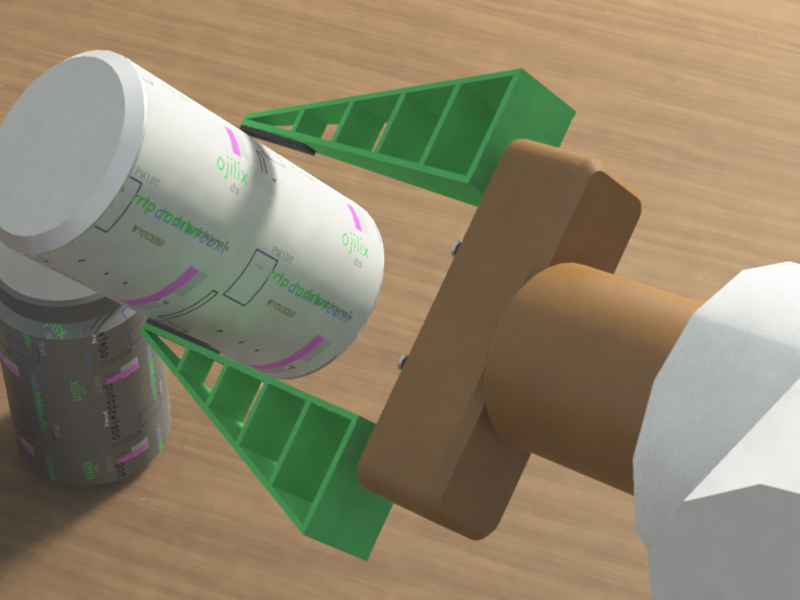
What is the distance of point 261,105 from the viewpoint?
1133 millimetres

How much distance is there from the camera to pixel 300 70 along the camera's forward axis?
1.156 meters

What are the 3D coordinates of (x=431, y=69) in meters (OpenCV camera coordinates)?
(0.019, -0.141, 1.159)

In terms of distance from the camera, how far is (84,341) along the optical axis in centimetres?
85.3

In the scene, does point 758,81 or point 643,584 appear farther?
point 758,81

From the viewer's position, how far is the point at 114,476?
92.6cm

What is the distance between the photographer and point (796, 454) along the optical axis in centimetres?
36.4

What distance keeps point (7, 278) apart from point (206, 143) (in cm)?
30.8

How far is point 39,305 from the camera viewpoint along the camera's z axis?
2.755 feet

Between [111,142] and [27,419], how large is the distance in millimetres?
385

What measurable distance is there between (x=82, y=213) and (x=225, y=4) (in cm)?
67.8

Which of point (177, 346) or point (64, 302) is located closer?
point (64, 302)

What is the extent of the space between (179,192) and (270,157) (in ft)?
0.165

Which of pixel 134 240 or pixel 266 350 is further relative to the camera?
pixel 266 350

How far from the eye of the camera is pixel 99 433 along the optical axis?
35.44 inches

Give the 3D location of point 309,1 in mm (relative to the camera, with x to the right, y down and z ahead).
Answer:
(-57, -189, 1203)

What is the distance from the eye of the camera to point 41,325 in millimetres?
851
